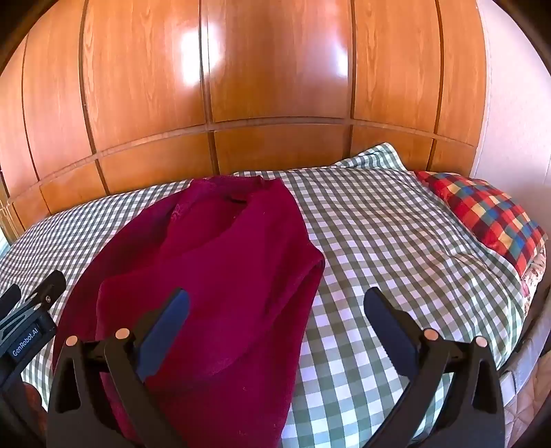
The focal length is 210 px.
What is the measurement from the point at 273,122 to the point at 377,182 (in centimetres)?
32.4

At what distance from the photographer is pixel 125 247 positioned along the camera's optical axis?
28.2cm

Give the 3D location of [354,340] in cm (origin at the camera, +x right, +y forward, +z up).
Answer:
(9.0, 20.5, -12.0)

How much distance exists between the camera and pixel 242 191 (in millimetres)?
417

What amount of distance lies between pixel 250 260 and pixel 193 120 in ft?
1.509

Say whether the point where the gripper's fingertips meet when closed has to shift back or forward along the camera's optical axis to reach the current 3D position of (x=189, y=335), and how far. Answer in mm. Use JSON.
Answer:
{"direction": "forward", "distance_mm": 38}

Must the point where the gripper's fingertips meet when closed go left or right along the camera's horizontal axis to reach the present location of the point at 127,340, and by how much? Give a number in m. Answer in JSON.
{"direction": "left", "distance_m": 0.056}

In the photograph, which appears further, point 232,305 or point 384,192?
point 384,192

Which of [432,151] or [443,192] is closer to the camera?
[443,192]

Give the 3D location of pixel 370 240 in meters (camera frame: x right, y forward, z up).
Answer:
(0.167, 0.347, -0.012)

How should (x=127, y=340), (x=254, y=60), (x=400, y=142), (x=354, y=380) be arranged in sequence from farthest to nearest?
(x=400, y=142), (x=254, y=60), (x=354, y=380), (x=127, y=340)

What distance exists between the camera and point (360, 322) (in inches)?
8.79

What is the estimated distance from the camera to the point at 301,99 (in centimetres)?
49.1

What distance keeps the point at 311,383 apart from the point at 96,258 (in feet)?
1.080

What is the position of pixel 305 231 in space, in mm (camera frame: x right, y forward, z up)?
(48, 327, 3)

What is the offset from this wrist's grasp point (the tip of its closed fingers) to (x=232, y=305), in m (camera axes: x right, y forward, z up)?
(-0.042, 0.068, -0.034)

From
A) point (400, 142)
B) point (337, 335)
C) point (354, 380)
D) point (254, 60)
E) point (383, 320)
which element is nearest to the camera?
point (383, 320)

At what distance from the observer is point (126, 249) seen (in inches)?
11.07

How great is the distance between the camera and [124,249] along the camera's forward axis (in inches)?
11.02

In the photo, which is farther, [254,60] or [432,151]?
[432,151]

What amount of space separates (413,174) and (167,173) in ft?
2.475

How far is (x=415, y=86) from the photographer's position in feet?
1.505

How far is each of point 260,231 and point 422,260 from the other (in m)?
0.277

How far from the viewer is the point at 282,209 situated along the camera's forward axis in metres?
0.350

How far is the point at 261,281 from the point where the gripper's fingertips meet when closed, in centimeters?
9.8

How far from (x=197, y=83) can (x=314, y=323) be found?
1.907 feet

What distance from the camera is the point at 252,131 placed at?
1.757 feet
